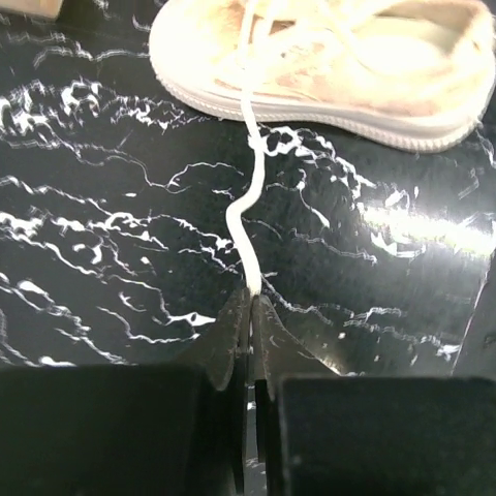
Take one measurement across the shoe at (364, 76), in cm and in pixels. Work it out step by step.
Physical size ≈ 23.6 cm
Edges: (157, 76), (495, 76)
Size in the image = 495 - 157 = 338 px
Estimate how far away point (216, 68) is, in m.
0.286
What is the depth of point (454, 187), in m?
0.293
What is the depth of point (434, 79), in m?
0.231
